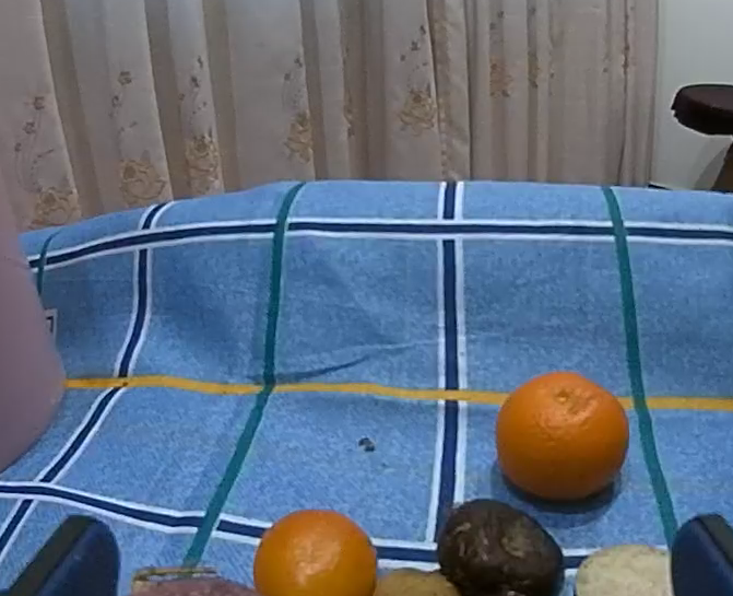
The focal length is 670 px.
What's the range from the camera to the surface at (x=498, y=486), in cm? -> 22.9
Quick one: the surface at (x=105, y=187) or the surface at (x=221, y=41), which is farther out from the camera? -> surface at (x=221, y=41)
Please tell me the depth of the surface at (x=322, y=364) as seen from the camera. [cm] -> 28.6
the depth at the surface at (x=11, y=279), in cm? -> 26.3
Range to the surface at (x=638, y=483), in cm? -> 22.0
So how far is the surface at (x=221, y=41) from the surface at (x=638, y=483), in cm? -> 104.3
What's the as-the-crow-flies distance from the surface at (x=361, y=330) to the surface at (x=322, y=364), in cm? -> 2.2
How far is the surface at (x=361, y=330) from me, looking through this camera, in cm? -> 28.9
